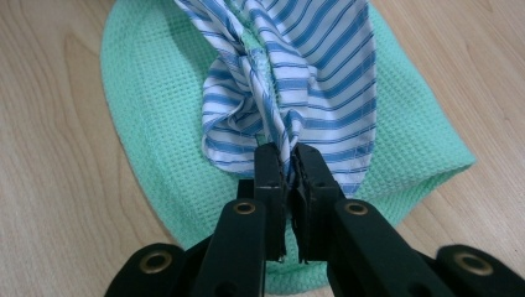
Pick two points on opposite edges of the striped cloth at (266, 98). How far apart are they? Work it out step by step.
Physical size: about 6.5 cm
Endpoints: (203, 98), (375, 98)
Size in the image = 375 - 203 = 172 px
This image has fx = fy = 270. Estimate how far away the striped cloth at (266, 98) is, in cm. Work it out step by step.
Distance from the camera = focal length * physical size / size in the image = 270 * 6.5 / 172 = 10.2 cm
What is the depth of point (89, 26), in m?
0.124
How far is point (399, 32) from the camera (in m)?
0.175
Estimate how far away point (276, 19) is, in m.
0.122
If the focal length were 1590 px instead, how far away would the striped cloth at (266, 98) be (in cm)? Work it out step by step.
Distance from the camera = focal length * physical size / size in the image = 1590 * 6.5 / 172 = 60.1 cm
